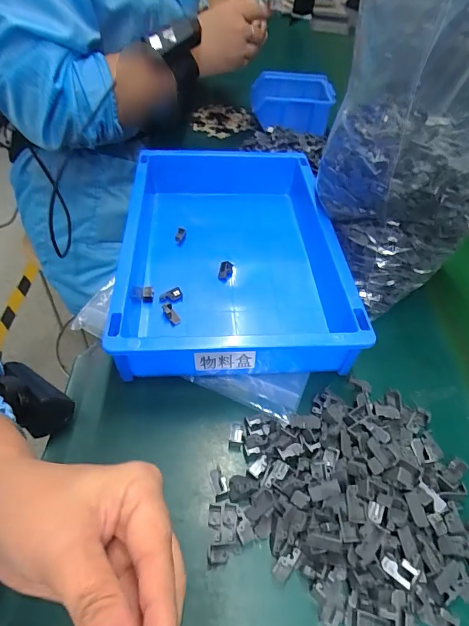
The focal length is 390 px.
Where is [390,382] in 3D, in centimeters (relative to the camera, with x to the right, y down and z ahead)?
(14.1, 6.3, 35.2)

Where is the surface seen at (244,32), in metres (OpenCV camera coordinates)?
(0.013, -0.362, 0.502)

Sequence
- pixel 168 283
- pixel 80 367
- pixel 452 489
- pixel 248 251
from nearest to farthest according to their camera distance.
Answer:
pixel 452 489
pixel 80 367
pixel 168 283
pixel 248 251

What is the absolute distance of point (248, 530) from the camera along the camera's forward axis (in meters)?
0.263

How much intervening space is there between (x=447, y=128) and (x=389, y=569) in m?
0.359

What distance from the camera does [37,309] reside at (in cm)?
135.7

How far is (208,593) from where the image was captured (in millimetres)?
249

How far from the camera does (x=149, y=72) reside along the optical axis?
518 millimetres

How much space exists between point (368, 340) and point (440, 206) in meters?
0.145

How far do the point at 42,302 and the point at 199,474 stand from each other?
1.252 meters

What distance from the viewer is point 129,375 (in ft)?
1.104

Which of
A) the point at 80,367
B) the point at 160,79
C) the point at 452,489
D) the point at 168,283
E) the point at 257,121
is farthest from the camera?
the point at 257,121

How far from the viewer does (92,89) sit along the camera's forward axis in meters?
0.483

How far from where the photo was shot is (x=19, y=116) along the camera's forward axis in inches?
19.09

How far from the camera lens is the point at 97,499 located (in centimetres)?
17.6

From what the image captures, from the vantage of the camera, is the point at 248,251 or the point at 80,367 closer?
the point at 80,367

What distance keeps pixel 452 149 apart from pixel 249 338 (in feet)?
0.809

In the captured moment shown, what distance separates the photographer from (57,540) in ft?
0.514

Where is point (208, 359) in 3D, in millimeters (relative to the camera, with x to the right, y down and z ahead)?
(-22, 38, 320)

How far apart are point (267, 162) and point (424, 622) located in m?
0.466

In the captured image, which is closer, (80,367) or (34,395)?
(34,395)

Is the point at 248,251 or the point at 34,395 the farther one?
the point at 248,251

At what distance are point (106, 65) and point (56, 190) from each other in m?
0.249
